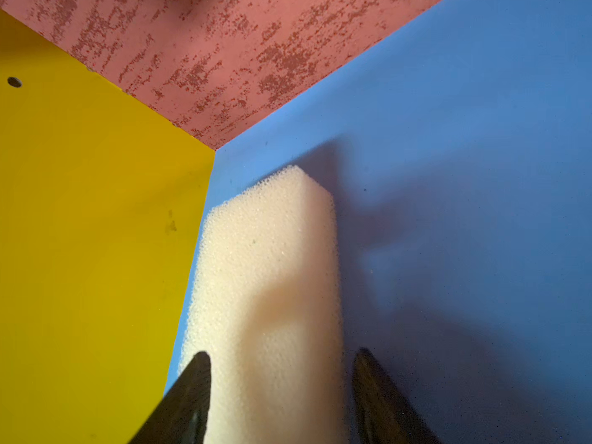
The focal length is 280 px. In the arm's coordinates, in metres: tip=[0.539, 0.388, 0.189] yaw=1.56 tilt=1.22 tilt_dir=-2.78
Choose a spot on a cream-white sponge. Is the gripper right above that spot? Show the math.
Cream-white sponge: at (269, 287)
Where the gripper would land: (279, 367)
Gap right in the image ≈ -0.004 m
Gap up in the image ≈ 0.026 m
Image right, in the arm's axes = (cos(yaw), sin(yaw)) = (cos(1.56), sin(1.56)) = (0.011, 1.000)
Image up, in the arm's axes = (-sin(yaw), cos(yaw)) = (-1.000, 0.011)
Move = gap right · image right + gap up · image up = -0.004 · (0.011, 1.000) + 0.026 · (-1.000, 0.011) = (-0.026, -0.004) m
New position = tip + move = (0.539, 0.388) + (-0.026, -0.004) = (0.513, 0.384) m
Length of the move = √((-0.026)² + (-0.004)²) = 0.026 m
Lined up (within 0.02 m)? 0.026 ≥ 0.02, so no
